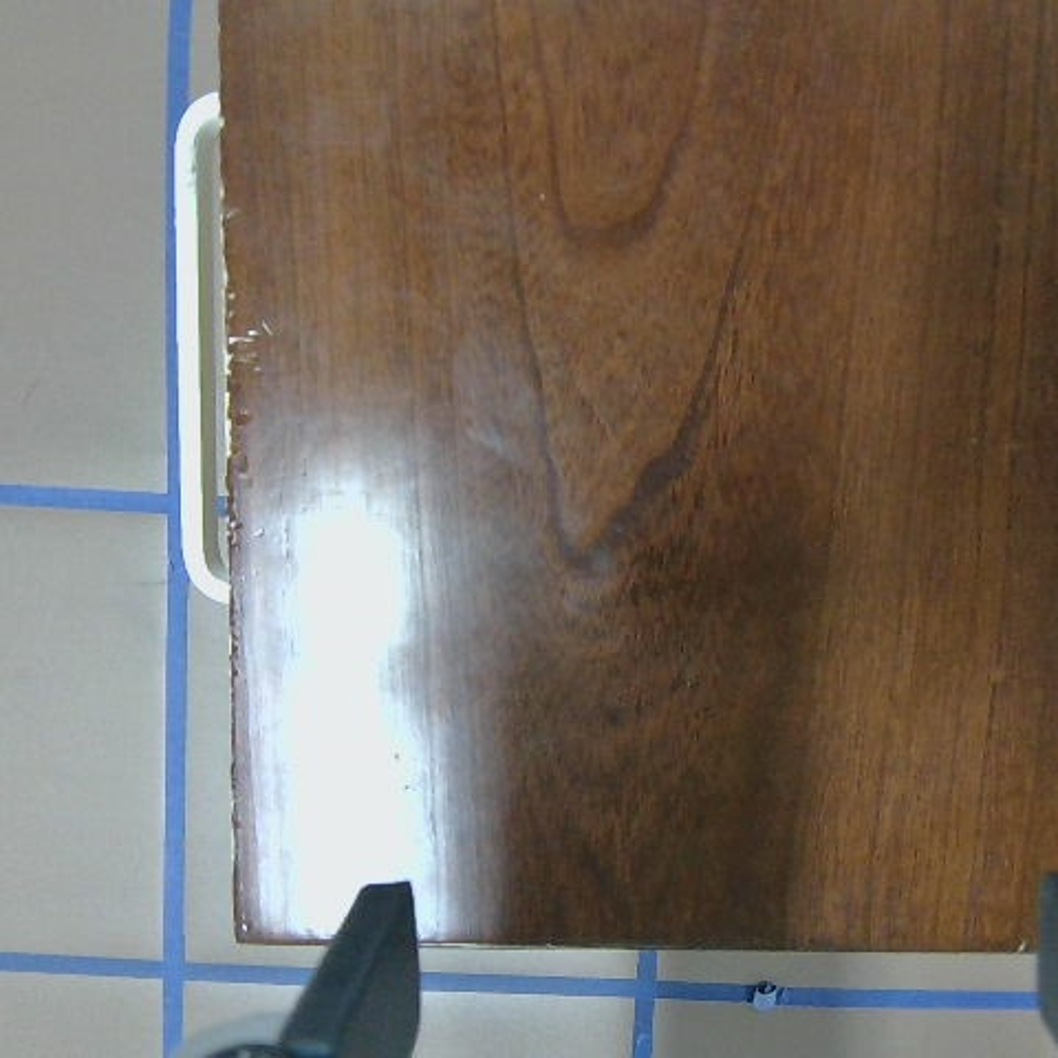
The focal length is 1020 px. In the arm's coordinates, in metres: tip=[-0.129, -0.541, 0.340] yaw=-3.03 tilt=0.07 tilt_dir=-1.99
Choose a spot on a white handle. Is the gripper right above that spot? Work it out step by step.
White handle: pixel (201, 122)
Going straight down, the gripper lands at: (671, 702)
Gap right in the image ≈ -0.158 m
Gap up in the image ≈ 0.196 m
Image right, in the arm's axes = (cos(yaw), sin(yaw)) = (cos(-3.03), sin(-3.03)) = (-0.994, -0.111)
Image up, in the arm's axes = (-sin(yaw), cos(yaw)) = (0.111, -0.994)
Move = gap right × image right + gap up × image up = -0.158 × (-0.994, -0.111) + 0.196 × (0.111, -0.994) = (0.179, -0.177) m
Target = tip + move = (-0.129, -0.541) + (0.179, -0.177) = (0.050, -0.718) m
Distance to move = √(0.179² + (-0.177)²) = 0.252 m
Lined up (within 0.02 m)? 0.252 ≥ 0.02, so no
